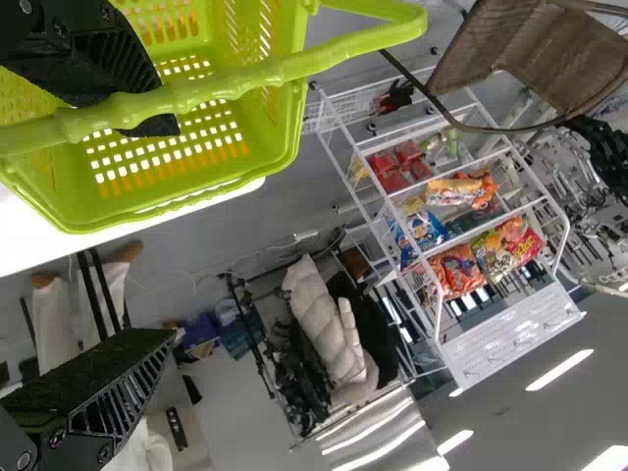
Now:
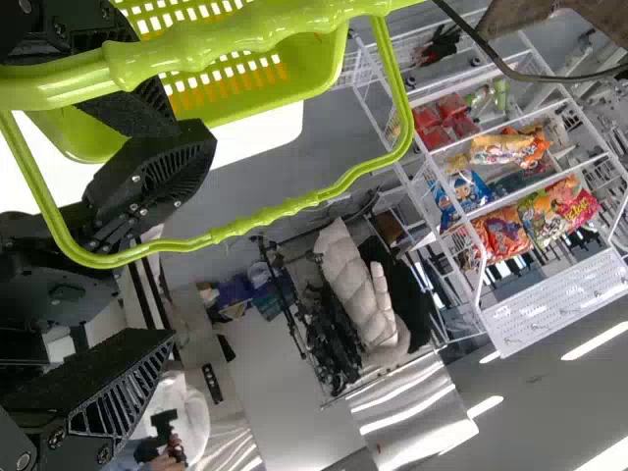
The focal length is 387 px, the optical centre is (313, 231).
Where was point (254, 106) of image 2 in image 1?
[219, 174]
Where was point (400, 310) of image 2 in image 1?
[368, 345]
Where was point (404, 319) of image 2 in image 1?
[372, 354]
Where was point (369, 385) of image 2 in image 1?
[339, 423]
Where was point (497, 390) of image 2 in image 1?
[466, 424]
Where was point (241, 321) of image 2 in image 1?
[208, 360]
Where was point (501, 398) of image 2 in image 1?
[471, 433]
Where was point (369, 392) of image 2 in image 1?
[340, 432]
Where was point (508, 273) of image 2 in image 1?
[473, 305]
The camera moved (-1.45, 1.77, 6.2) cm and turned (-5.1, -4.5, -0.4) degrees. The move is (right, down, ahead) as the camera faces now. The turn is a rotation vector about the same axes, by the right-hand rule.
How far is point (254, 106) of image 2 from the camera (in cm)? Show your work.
Same point in image 1: (219, 174)
Lens distortion: small
Without the rotation = (219, 174) rotated by (5.1, 4.5, 0.4) degrees = (250, 139)
Parallax in y = 139 - 106 = 33 px
Pixels from centre = 139 - 231 = -92 px
Depth = (focal length * move down - pixels from centre * move ahead) / parallax = (387 * 1.77 - (-92) * 6.2) / 33 = (684.99 - (-570.4)) / 33 = 1255.39 / 33 = 38.0 cm
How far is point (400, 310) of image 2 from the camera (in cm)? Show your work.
Same point in image 1: (368, 345)
Lens distortion: small
Without the rotation = (368, 345) rotated by (5.1, 4.5, 0.4) degrees = (397, 310)
Parallax in x = 397 - 400 = -3 px, too small to triangulate
Estimated depth ~ 333.3 cm
